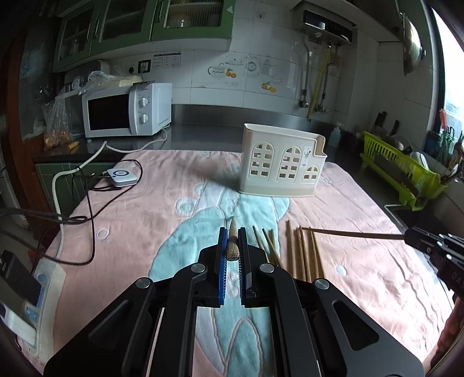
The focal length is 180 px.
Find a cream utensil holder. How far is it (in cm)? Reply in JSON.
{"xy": [281, 164], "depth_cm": 36.2}
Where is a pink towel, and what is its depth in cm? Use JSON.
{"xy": [139, 232], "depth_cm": 26.2}
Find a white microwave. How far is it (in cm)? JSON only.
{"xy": [125, 109], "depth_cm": 64.7}
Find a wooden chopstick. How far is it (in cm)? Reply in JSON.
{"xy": [232, 244], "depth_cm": 11.3}
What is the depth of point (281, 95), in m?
1.006
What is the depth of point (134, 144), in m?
0.651
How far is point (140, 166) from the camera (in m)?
0.452
